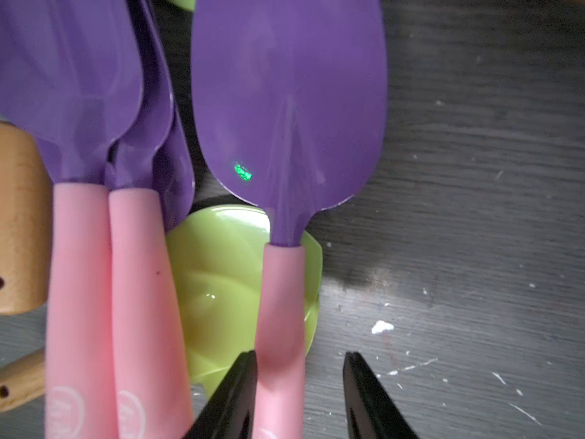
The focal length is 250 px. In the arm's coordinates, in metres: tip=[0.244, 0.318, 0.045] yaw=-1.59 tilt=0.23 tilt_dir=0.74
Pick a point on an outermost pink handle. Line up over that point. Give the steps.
Outermost pink handle: pixel (281, 425)
Spot straight below the gripper: (307, 364)
Gap right in the image ≈ -0.007 m
Gap up in the image ≈ -0.012 m
Image right, in the arm's axes = (cos(yaw), sin(yaw)) = (cos(-1.59), sin(-1.59)) = (-0.019, -1.000)
Image up, in the arm's axes = (-sin(yaw), cos(yaw)) = (1.000, -0.019)
Move = gap right × image right + gap up × image up = -0.007 × (-0.019, -1.000) + (-0.012) × (1.000, -0.019) = (-0.012, 0.007) m
New position = tip + move = (0.244, 0.318) + (-0.012, 0.007) = (0.232, 0.325) m
Distance to move = √((-0.012)² + 0.007²) = 0.014 m
Lined up already (within 0.02 m)? 0.014 < 0.02, so yes
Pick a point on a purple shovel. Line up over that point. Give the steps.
Purple shovel: pixel (53, 60)
Spot straight below the gripper: (307, 364)
Gap right in the image ≈ -0.092 m
Gap up in the image ≈ 0.100 m
Image right, in the arm's axes = (cos(yaw), sin(yaw)) = (cos(-1.59), sin(-1.59)) = (-0.019, -1.000)
Image up, in the arm's axes = (-sin(yaw), cos(yaw)) = (1.000, -0.019)
Move = gap right × image right + gap up × image up = -0.092 × (-0.019, -1.000) + 0.100 × (1.000, -0.019) = (0.102, 0.090) m
New position = tip + move = (0.244, 0.318) + (0.102, 0.090) = (0.346, 0.408) m
Distance to move = √(0.102² + 0.090²) = 0.136 m
Lined up already (within 0.02 m)? 0.136 ≥ 0.02, so no
